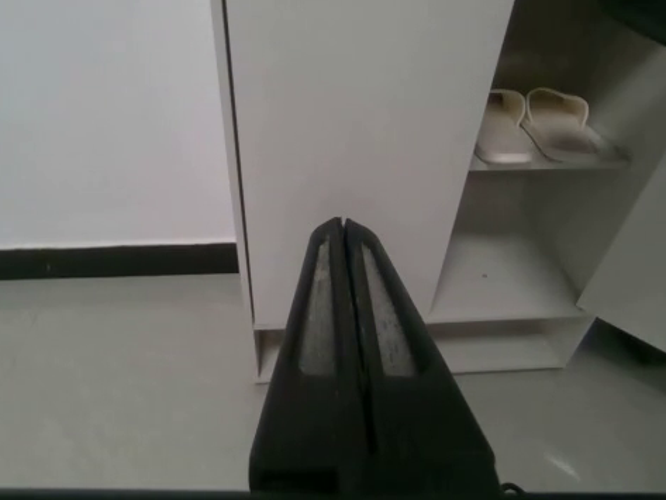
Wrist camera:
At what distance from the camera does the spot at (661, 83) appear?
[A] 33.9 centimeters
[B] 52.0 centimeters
[B] 52.0 centimeters
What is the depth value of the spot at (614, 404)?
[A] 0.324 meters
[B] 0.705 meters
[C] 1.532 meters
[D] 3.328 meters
[B] 0.705 meters
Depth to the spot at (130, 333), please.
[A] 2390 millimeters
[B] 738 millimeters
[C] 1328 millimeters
[B] 738 millimeters
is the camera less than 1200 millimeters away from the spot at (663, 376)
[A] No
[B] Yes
[B] Yes
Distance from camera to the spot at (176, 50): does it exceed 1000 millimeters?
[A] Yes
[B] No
[B] No
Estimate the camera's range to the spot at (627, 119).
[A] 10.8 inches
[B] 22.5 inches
[B] 22.5 inches
